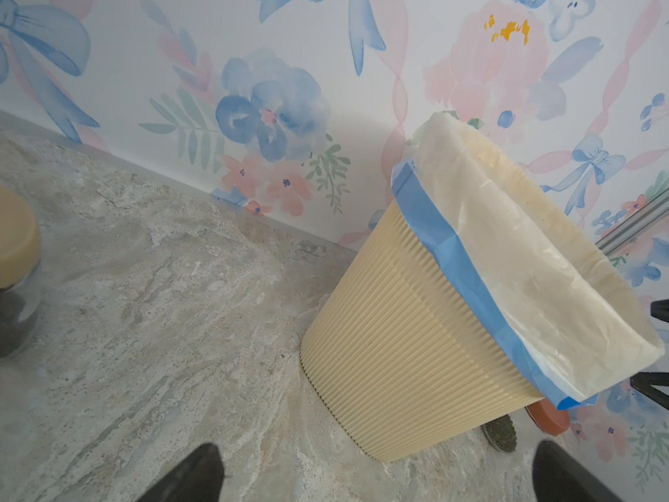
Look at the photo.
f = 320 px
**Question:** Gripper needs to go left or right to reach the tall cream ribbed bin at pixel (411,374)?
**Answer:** Right.

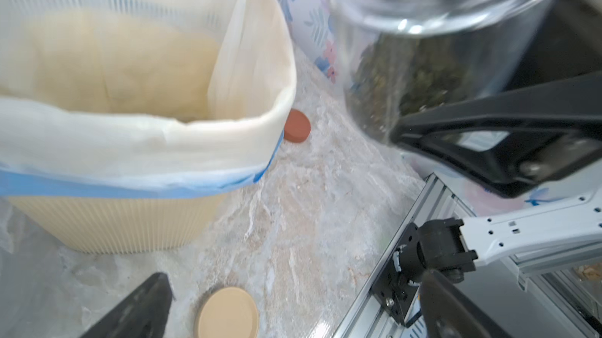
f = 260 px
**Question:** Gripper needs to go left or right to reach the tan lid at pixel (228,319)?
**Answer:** Left.

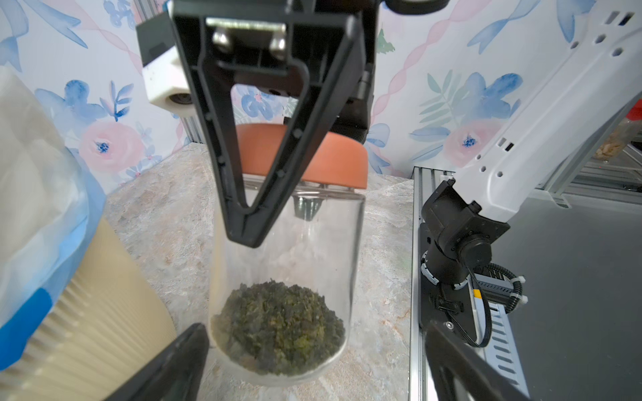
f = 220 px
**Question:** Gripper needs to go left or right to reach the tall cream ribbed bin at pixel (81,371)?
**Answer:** Left.

